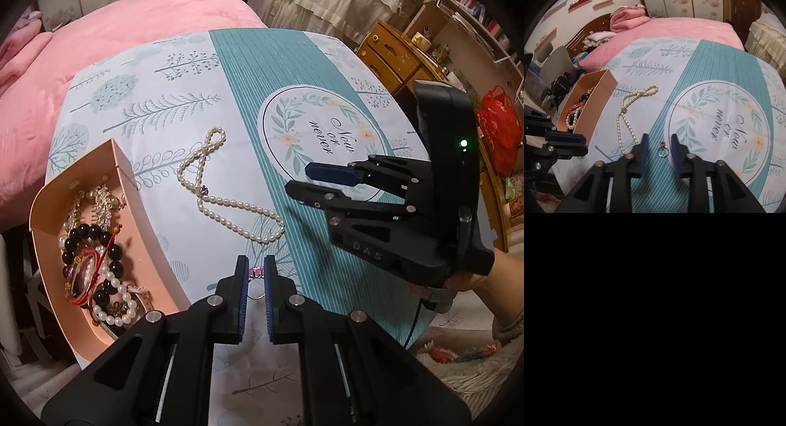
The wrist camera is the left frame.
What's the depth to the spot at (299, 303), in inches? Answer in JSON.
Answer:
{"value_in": 3.0}
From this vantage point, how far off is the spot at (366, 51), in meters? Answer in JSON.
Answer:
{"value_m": 0.707}
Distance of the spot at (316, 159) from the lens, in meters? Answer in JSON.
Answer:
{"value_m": 0.230}
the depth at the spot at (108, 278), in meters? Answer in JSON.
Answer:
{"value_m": 0.121}
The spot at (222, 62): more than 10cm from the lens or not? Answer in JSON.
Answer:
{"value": true}
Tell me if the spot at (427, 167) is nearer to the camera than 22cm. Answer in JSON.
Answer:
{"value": true}
